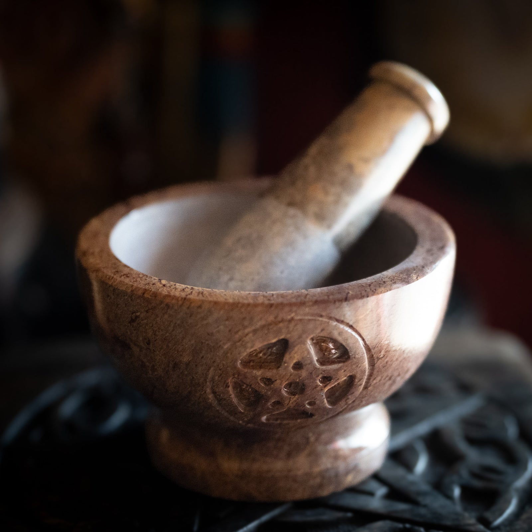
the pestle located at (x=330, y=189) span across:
27 millimetres
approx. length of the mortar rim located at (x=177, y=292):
95 millimetres
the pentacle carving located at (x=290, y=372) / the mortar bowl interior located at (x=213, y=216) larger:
The mortar bowl interior
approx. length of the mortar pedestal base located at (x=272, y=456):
61 millimetres
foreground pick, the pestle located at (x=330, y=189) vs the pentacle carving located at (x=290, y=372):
The pentacle carving
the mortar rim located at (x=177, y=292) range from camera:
220 millimetres
